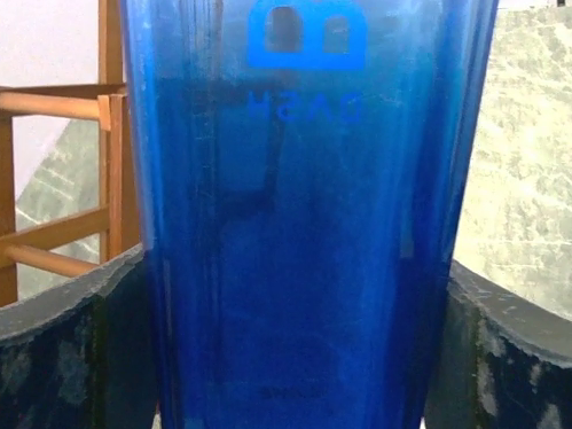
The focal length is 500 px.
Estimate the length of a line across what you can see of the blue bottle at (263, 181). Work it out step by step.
Actual size ≈ 6.0 cm
Opposite edges: (139, 181), (463, 181)
Size in pixels = 463 - 139 = 324 px
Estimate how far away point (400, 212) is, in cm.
9.2
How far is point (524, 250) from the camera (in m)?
0.407
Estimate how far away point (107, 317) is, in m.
0.088
